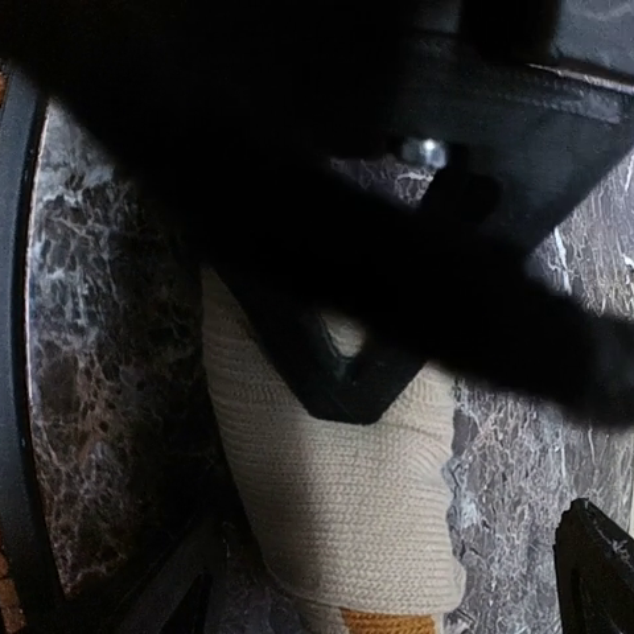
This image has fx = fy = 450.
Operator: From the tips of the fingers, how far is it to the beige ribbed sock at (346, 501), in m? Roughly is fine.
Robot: around 0.02 meters
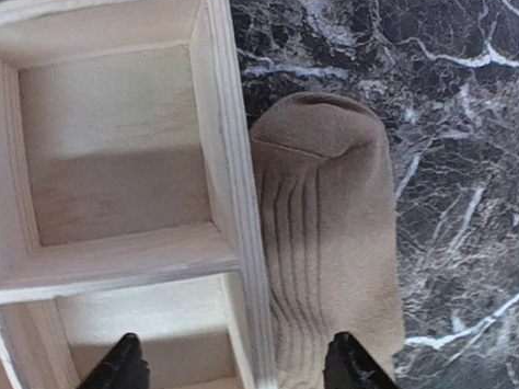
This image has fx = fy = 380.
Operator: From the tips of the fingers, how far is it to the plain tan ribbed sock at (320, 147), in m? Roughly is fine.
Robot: around 0.08 meters
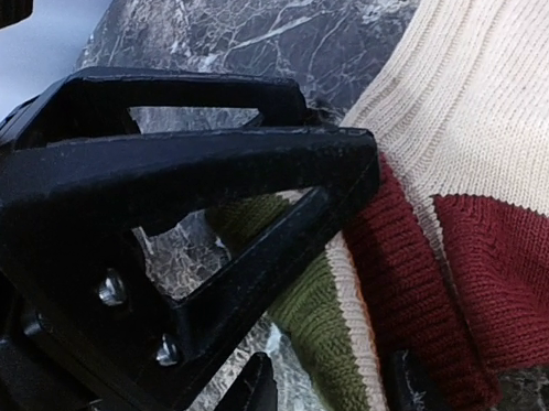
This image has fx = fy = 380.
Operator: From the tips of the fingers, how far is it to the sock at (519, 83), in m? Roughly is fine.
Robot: around 0.10 meters
